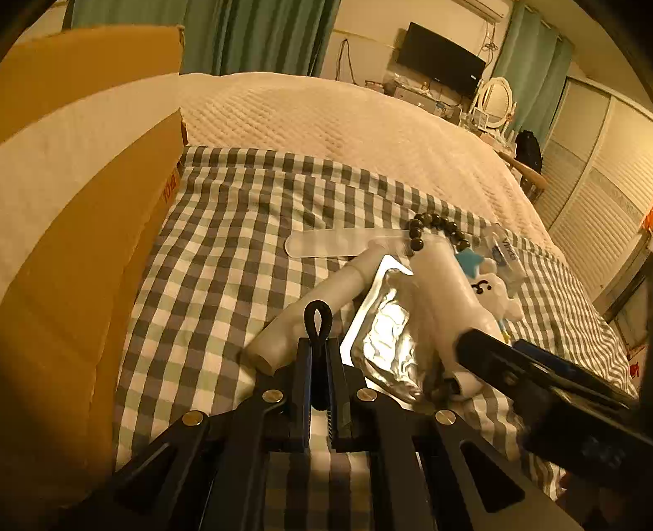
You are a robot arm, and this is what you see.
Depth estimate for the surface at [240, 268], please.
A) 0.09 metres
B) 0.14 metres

B

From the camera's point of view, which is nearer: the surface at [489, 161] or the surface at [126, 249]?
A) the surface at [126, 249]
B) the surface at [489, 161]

A

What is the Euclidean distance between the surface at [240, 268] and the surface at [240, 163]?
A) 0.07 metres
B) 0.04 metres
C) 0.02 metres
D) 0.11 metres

D

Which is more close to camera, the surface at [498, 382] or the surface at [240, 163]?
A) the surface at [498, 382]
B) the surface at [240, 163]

A

